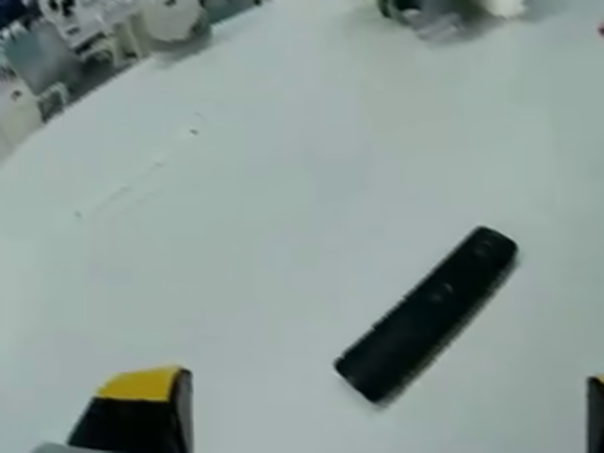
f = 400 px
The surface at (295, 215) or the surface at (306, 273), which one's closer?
surface at (306, 273)
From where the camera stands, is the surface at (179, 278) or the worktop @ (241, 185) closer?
surface at (179, 278)
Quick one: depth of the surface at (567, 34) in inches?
18.9
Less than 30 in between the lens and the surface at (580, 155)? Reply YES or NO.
YES
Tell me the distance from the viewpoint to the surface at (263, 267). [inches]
13.0
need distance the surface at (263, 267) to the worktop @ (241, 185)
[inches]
4.8
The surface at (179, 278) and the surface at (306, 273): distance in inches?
4.8
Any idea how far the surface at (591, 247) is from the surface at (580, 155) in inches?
4.6
